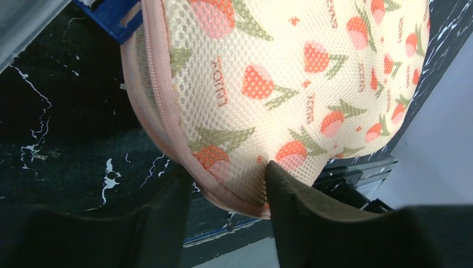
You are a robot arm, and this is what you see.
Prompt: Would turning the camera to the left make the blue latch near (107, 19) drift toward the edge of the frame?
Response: No

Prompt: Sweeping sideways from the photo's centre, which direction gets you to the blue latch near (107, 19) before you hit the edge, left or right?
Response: Left

